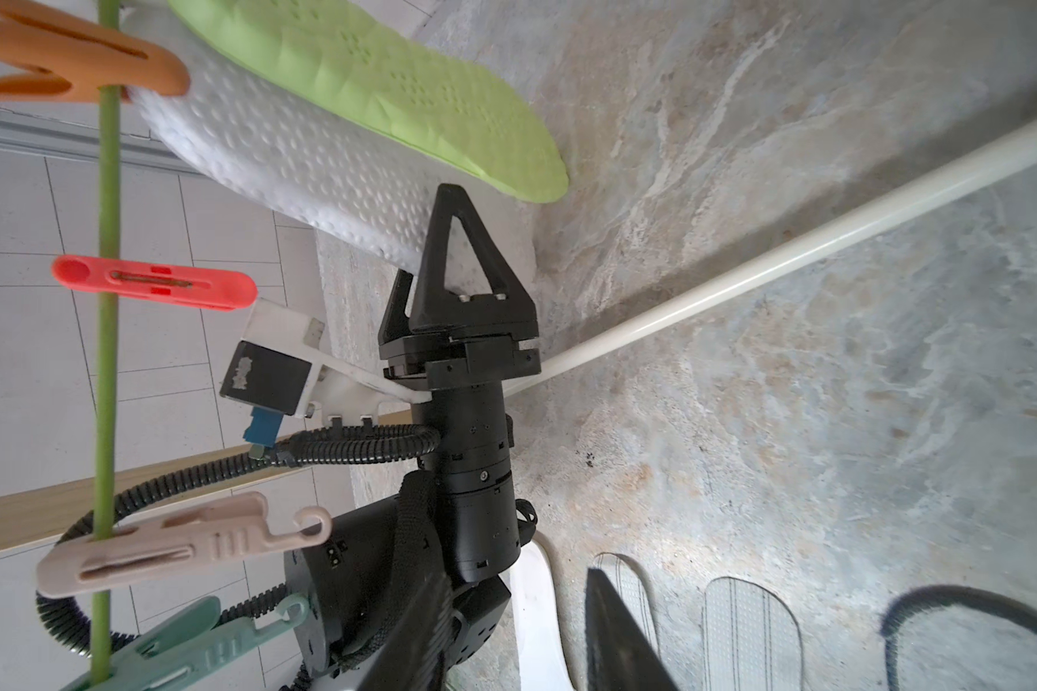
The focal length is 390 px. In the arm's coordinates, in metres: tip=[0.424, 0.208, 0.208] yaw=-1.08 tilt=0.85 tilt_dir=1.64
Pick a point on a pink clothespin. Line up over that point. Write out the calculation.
Pink clothespin: at (96, 572)
Spot straight below the gripper: (750, 424)
Offset right in the picture ≈ -0.101 m
Offset up in the picture ≈ -0.012 m
Picture right, in the arm's axes = (cos(yaw), sin(yaw)) = (cos(-1.08), sin(-1.08)) = (0.471, -0.882)
Picture up, in the arm's axes = (-sin(yaw), cos(yaw)) = (0.882, 0.471)
Move = offset right · picture right + offset up · picture up = -0.101 · (0.471, -0.882) + (-0.012) · (0.882, 0.471) = (-0.058, 0.083) m
Target = tip + move = (0.424, 0.208) + (-0.058, 0.083) = (0.366, 0.291) m
Length of the move = √((-0.058)² + 0.083²) = 0.101 m
Lined up before moving (within 0.02 m)? 0.101 ≥ 0.02, so no
